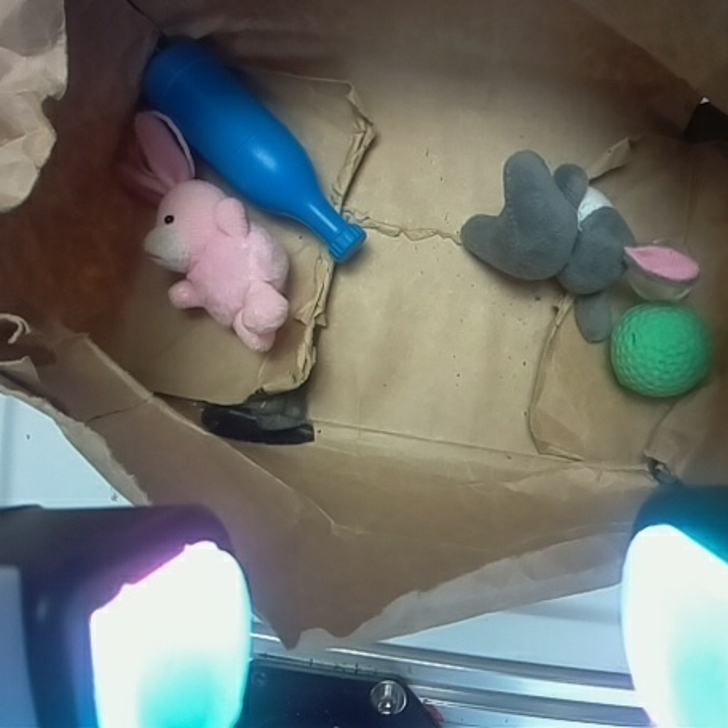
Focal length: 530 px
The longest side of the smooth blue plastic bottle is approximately 12.4 centimeters.
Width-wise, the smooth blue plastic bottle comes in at 3.5 centimeters.
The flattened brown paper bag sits 23.1 centimeters from the camera.
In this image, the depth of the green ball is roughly 21.2 centimeters.
